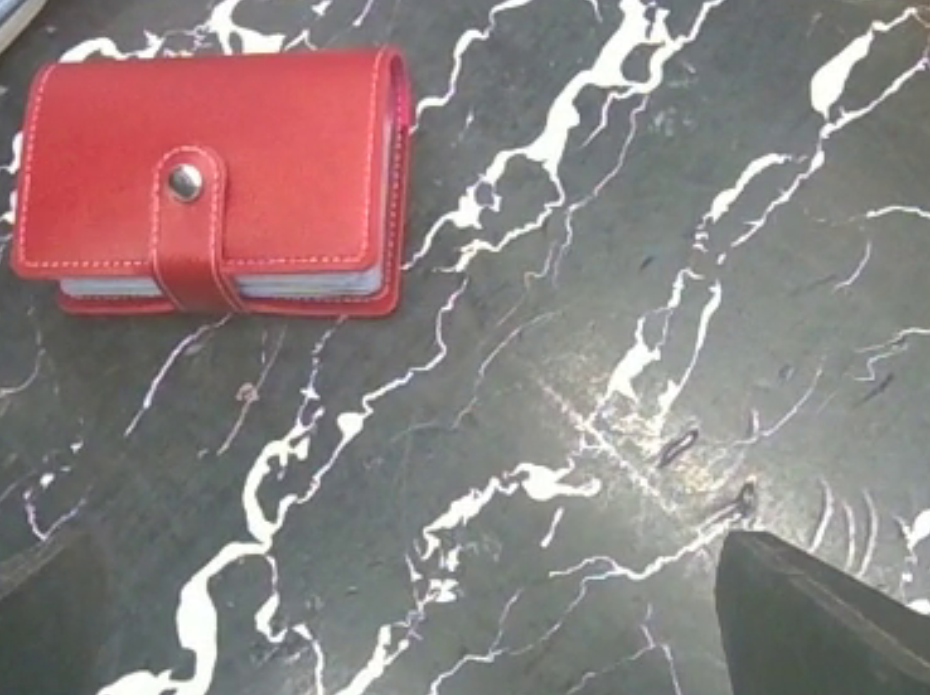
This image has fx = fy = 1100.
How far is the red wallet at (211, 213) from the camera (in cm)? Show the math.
Physical span ≈ 7.0 cm
Edges: (210, 309), (213, 57)
Span in the image = √((213 − 210)² + (309 − 57)²) = 252 px
Depth = focal length × physical span / span in the image = 1100 × 7.0 / 252 = 30.6 cm
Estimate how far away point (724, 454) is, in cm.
28.8
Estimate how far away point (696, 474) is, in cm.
28.9
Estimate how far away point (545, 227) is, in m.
0.309
